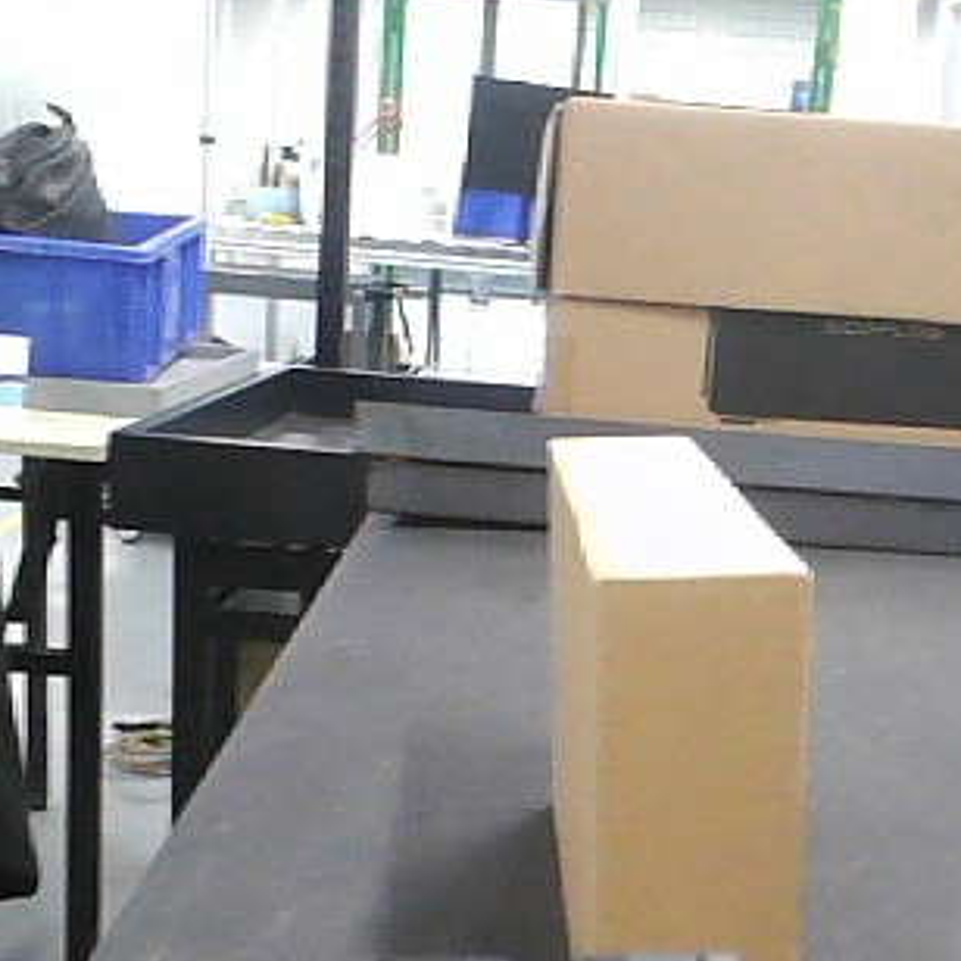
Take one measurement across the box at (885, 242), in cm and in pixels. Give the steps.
True span ~ 21.4 cm
Edge pixels: (872, 437), (894, 126)
Apparent span = sqrt((894 - 872)**2 + (437 - 126)**2) = 312 px
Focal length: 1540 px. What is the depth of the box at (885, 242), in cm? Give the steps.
Depth = focal length * true span / apparent span = 1540 * 21.4 / 312 = 105.6 cm
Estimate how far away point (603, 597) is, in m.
0.37
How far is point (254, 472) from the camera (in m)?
1.55
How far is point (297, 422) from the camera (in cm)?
196.0
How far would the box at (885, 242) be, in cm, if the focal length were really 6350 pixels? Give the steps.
Depth = focal length * true span / apparent span = 6350 * 21.4 / 312 = 435.5 cm
